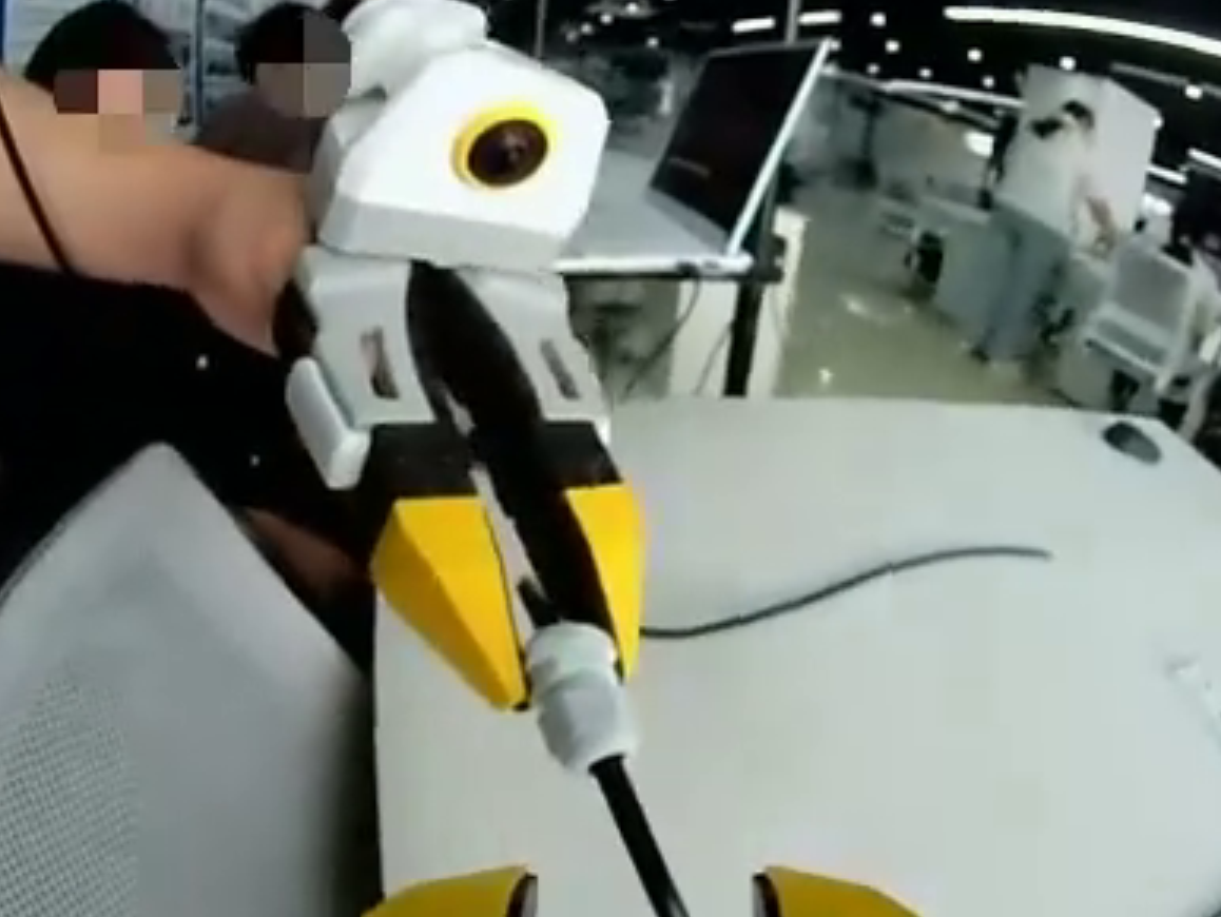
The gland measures 1.7 centimeters across.
